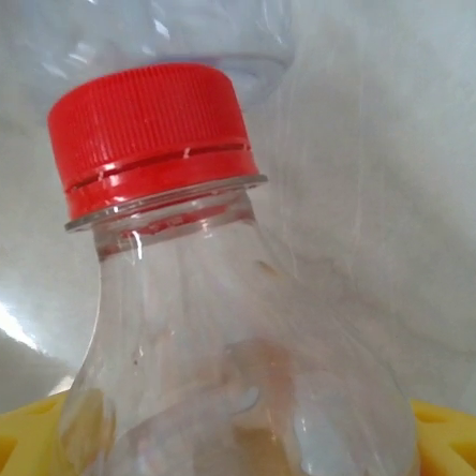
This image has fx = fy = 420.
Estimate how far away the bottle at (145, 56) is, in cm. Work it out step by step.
True size ~ 7.2 cm
Edges: (18, 56), (293, 56)
Size in pixels = 293 - 18 = 275 px
Distance = focal length * true size / size in pixels = 420 * 7.2 / 275 = 11.0 cm
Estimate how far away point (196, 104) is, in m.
0.072
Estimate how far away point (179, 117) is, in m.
0.071
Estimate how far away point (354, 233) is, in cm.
11.5
